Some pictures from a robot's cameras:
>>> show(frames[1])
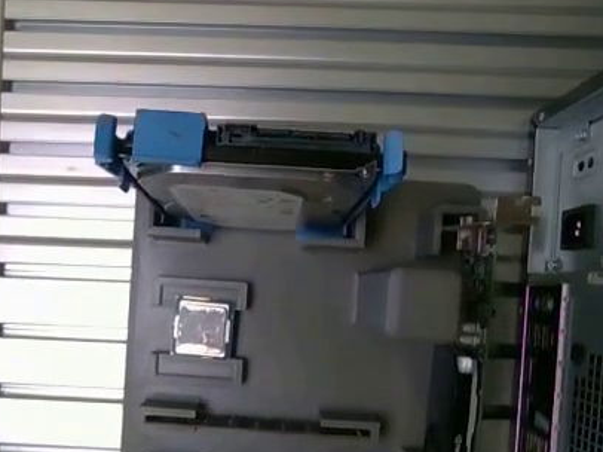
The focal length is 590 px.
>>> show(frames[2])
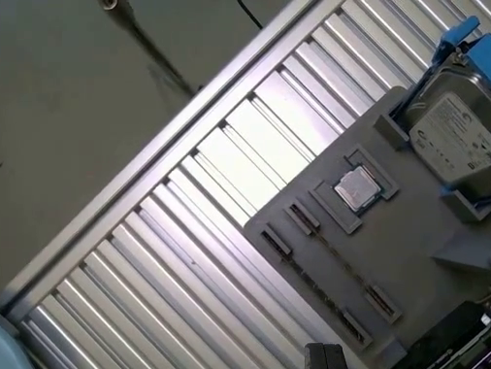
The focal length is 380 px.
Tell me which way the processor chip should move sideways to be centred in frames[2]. left
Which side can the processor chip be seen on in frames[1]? left
